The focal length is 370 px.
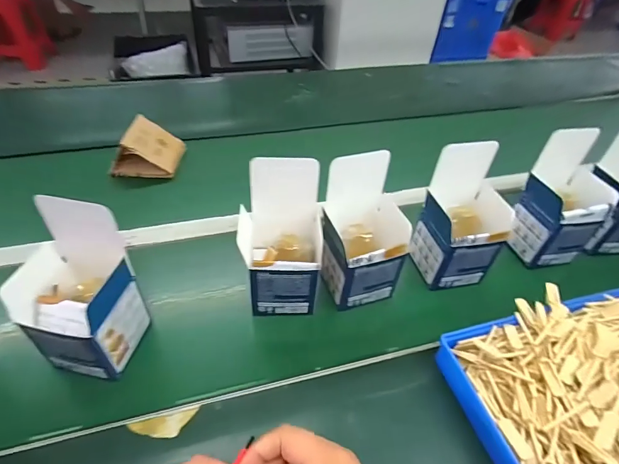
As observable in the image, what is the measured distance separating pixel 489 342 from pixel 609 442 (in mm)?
127

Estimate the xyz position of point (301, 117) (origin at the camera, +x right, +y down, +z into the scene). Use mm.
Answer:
(-21, -279, 897)

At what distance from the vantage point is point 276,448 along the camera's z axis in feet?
0.91

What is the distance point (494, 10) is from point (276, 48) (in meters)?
1.15

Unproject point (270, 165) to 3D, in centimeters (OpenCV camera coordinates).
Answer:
(-4.6, -7.6, 42.2)

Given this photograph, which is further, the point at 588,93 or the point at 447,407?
the point at 588,93

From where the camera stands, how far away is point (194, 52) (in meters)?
2.29

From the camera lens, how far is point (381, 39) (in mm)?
2074

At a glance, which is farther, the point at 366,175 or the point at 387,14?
the point at 387,14

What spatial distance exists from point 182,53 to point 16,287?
232.5 centimetres

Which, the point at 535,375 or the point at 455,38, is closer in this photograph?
the point at 535,375

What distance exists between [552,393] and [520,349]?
0.167 feet

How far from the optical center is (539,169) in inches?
21.32

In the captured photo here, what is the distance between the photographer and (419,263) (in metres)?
0.54

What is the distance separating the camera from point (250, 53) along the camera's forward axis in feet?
6.60

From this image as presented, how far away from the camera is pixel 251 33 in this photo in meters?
1.95

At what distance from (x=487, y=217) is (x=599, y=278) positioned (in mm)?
895

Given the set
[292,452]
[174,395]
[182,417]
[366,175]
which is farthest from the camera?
[174,395]

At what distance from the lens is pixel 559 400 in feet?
1.22

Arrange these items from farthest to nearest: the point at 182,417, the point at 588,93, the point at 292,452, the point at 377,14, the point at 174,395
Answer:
the point at 377,14 > the point at 588,93 > the point at 174,395 > the point at 182,417 > the point at 292,452

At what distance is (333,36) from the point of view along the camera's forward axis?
79.88 inches

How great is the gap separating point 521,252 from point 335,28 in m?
1.84

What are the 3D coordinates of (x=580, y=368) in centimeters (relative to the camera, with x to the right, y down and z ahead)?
(27.7, 13.9, 38.5)
